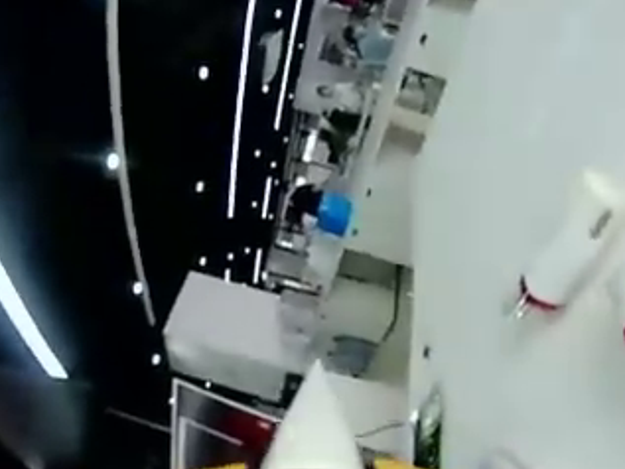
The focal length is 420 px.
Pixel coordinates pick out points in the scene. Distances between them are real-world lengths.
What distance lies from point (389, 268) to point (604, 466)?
13.540 feet

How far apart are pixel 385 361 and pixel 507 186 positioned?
3.58m

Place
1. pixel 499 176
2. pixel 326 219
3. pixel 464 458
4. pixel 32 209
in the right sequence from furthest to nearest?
pixel 326 219
pixel 32 209
pixel 499 176
pixel 464 458

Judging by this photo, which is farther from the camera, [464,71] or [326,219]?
[326,219]

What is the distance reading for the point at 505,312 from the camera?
0.43 metres

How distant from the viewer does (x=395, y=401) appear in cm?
215.8

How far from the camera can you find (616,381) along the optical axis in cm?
22.1

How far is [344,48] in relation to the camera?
5225mm

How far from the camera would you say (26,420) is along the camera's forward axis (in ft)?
2.05

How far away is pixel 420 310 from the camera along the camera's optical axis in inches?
30.58

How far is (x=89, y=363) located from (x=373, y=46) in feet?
13.90

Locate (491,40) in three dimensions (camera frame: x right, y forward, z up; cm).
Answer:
(35.0, 70.0, 39.2)

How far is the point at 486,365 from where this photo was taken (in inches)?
17.32

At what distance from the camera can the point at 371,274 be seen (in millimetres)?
4212

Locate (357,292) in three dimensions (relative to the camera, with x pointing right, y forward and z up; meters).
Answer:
(0.453, 4.080, -0.574)

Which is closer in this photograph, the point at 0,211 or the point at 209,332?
the point at 0,211

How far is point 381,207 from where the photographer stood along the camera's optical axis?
3020 mm

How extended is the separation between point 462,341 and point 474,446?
167 mm

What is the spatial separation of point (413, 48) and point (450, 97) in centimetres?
144.4

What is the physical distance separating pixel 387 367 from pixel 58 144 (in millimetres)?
3337

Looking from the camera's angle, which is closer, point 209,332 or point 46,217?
point 46,217

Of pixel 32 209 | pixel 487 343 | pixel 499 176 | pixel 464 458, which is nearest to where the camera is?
pixel 464 458

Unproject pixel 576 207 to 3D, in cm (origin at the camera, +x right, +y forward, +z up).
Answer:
(21.6, 29.0, 2.8)
